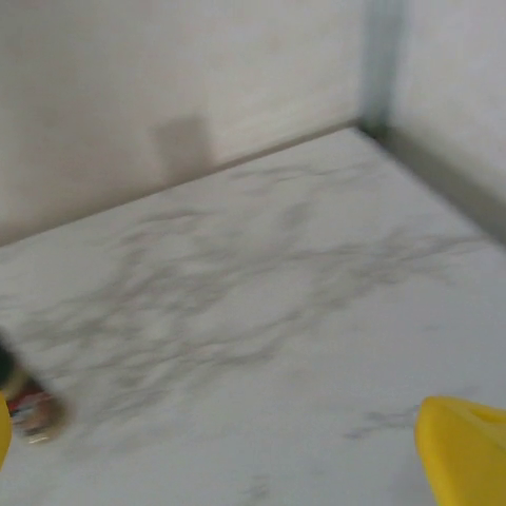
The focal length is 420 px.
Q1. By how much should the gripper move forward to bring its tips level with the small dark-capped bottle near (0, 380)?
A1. Approximately 5.1 inches.

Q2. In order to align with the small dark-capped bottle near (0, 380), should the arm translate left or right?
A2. Left.

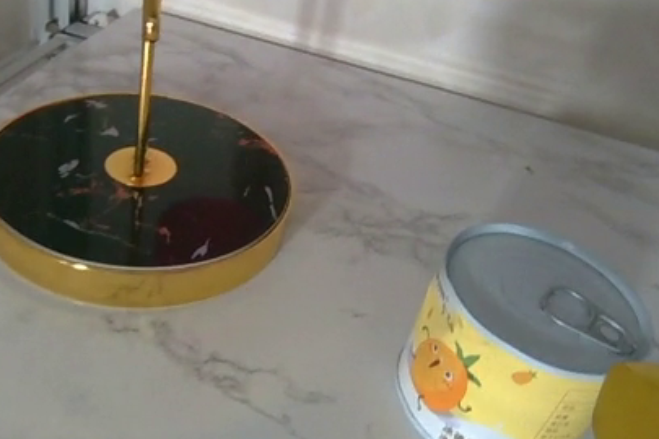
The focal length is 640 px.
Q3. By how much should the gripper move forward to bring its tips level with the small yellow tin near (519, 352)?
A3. Approximately 3.3 inches.

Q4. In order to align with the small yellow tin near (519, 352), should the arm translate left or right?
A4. Right.

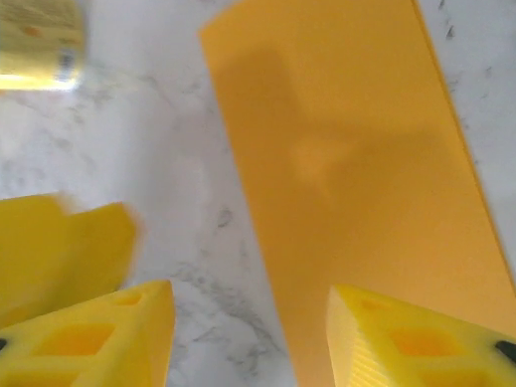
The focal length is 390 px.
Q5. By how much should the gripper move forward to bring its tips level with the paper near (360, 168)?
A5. Approximately 2.5 inches.

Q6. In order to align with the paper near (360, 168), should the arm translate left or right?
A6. Right.

